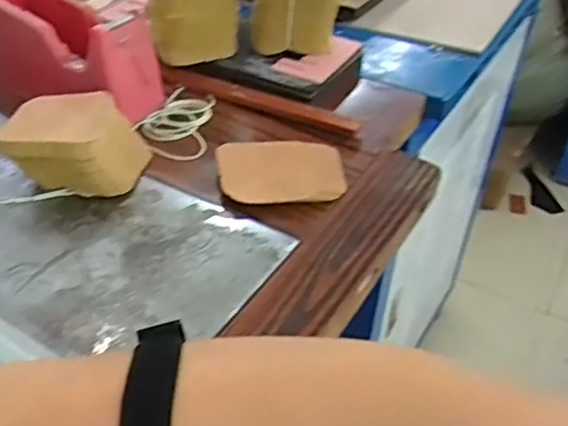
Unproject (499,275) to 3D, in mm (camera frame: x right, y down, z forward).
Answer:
(563, 164, 1729)

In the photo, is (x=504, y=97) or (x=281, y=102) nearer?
(x=281, y=102)

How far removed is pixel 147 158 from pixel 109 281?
14.5 cm

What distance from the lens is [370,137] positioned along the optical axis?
656mm

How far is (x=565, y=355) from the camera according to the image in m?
1.405

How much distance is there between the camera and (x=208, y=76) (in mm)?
627

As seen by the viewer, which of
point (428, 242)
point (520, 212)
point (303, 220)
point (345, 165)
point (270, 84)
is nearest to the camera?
point (303, 220)

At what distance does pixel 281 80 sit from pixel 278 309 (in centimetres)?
27.7

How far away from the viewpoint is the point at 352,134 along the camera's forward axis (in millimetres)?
568

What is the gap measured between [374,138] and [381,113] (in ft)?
0.083

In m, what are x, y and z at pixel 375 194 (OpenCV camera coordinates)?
(0.073, -0.014, 0.520)

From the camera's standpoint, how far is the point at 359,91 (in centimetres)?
66.1

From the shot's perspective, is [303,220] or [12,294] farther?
[303,220]

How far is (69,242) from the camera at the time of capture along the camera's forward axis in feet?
1.506

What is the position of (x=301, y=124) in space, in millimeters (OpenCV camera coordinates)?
(15, -81, 591)

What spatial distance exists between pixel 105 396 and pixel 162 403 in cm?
2.3

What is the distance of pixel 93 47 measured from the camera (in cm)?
54.0

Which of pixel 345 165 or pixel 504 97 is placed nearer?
pixel 345 165

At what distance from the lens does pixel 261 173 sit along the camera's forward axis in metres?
0.518

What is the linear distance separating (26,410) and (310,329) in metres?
0.208

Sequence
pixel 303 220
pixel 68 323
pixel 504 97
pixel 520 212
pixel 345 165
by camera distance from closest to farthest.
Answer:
1. pixel 68 323
2. pixel 303 220
3. pixel 345 165
4. pixel 504 97
5. pixel 520 212

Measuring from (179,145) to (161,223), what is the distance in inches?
4.21

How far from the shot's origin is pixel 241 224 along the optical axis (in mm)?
483
